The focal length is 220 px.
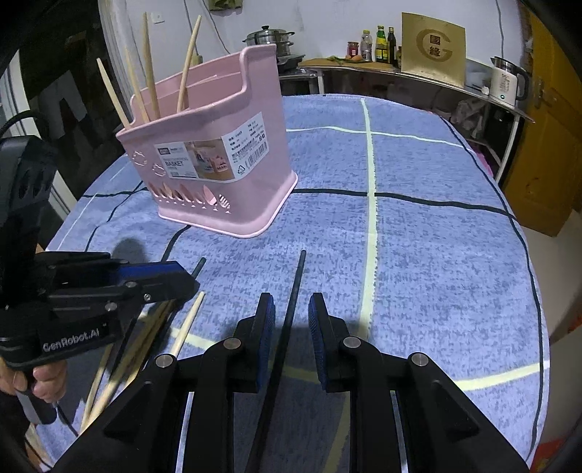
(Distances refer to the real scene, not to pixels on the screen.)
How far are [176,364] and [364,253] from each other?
0.13 metres

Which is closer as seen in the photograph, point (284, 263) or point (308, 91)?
point (284, 263)

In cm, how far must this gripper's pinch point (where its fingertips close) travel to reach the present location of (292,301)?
1.0

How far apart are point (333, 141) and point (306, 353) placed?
254mm

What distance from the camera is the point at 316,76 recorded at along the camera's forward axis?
0.81 m

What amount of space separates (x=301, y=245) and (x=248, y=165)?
70mm

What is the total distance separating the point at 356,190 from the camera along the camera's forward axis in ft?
0.65

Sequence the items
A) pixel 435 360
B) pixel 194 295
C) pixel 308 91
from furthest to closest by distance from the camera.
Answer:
1. pixel 308 91
2. pixel 194 295
3. pixel 435 360

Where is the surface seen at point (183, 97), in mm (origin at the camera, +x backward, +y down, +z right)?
(-142, -122, -88)

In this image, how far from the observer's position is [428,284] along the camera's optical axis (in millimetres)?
129

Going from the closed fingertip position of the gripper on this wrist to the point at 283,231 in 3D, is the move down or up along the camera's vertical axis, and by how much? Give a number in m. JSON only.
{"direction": "up", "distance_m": 0.047}

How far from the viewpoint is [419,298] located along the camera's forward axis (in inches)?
4.91

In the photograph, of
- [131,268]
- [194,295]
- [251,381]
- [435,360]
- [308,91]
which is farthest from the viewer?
[308,91]

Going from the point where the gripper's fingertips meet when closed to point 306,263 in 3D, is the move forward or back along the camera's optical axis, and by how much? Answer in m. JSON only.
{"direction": "forward", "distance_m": 0.026}

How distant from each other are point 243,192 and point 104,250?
20.2 centimetres

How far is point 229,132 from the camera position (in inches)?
4.73

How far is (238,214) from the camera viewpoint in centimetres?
17.2

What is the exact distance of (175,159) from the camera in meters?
0.14

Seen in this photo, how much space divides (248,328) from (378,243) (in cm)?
11.1

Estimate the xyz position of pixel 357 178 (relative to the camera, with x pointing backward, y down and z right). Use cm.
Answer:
(-21.1, -6.6, 6.8)

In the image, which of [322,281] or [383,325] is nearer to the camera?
[383,325]

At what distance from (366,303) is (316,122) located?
299mm

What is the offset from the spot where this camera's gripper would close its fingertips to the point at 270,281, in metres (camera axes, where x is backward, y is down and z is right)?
(-0.022, -0.011, -0.014)

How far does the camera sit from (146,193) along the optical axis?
0.26m

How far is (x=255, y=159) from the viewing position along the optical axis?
0.15m

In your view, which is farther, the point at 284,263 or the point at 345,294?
the point at 284,263

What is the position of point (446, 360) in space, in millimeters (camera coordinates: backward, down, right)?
(-95, 69, 94)
